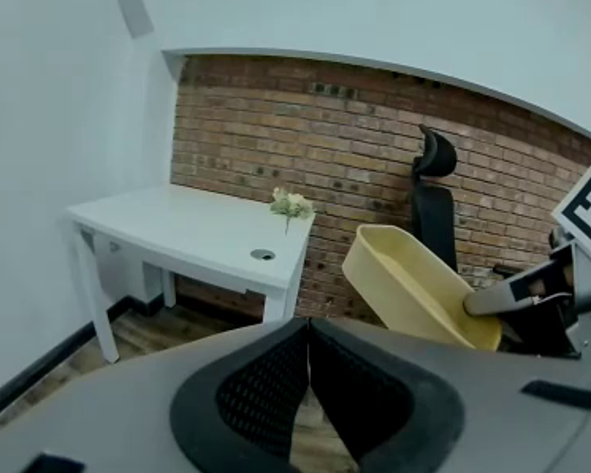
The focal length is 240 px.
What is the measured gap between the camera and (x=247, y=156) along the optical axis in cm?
107.0

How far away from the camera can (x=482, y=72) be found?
64.9cm

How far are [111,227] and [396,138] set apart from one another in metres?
1.108

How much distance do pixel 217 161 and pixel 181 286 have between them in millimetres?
806

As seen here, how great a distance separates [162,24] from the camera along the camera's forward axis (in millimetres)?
758

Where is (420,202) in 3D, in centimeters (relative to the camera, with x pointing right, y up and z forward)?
(35.2, 8.9, 62.0)

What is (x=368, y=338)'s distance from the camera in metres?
0.089

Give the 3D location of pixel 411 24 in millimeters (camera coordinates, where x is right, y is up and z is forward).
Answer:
(443, 792, 640)

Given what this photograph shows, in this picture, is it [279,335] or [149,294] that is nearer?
[279,335]

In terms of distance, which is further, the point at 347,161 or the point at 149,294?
the point at 149,294

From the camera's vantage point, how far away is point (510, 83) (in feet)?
2.087

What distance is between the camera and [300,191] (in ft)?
3.544

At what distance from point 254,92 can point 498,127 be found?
45.50 inches

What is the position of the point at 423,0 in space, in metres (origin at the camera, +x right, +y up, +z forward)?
(0.503, 0.898, 0.589)

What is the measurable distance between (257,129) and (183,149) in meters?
0.420

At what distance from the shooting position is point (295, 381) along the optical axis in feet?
0.336

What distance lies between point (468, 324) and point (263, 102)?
108.5 cm

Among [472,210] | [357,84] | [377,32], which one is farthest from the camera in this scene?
[472,210]

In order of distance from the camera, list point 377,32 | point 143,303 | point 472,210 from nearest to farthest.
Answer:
point 377,32
point 472,210
point 143,303

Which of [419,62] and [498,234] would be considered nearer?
[419,62]

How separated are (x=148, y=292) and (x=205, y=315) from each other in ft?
1.180

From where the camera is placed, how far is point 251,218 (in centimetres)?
89.7

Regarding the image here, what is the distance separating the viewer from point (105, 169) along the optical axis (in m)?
0.880
